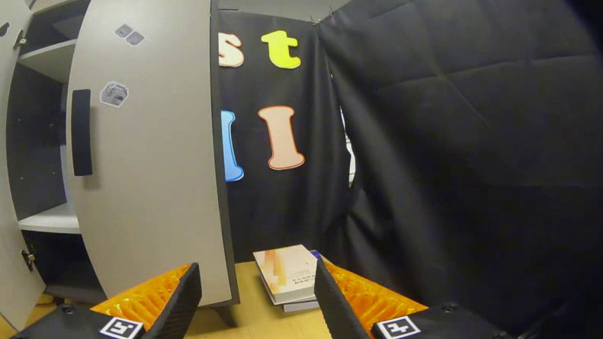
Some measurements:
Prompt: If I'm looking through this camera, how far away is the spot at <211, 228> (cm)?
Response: 39.2 centimeters

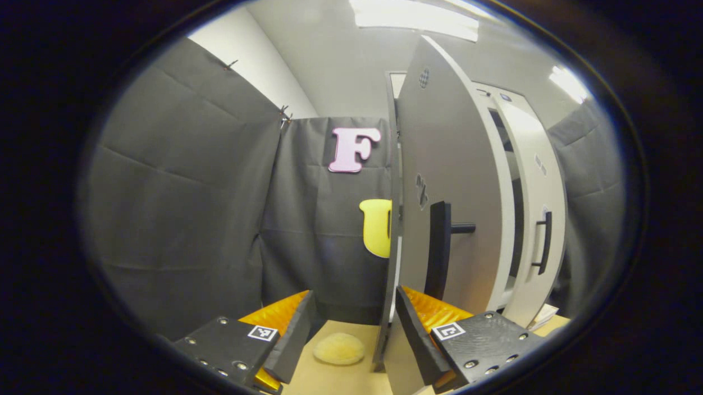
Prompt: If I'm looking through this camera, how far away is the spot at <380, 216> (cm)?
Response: 83.1 centimeters

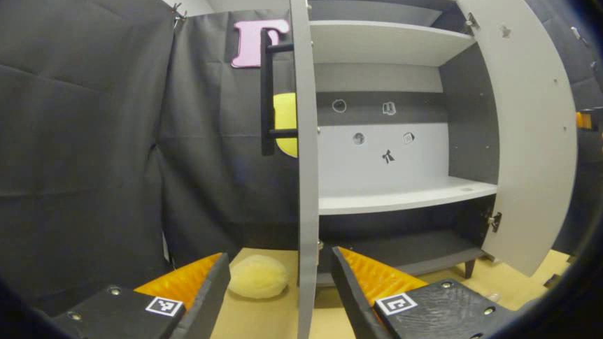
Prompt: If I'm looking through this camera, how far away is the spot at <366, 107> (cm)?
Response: 69.6 centimeters

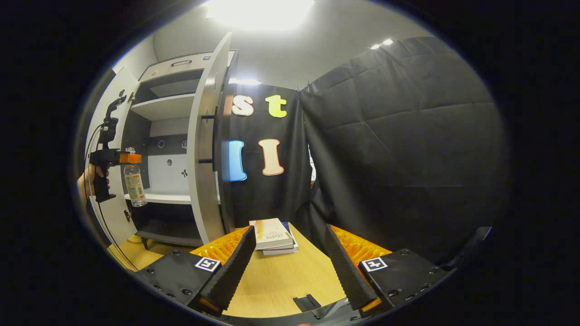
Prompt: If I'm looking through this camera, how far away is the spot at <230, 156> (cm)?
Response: 83.8 centimeters

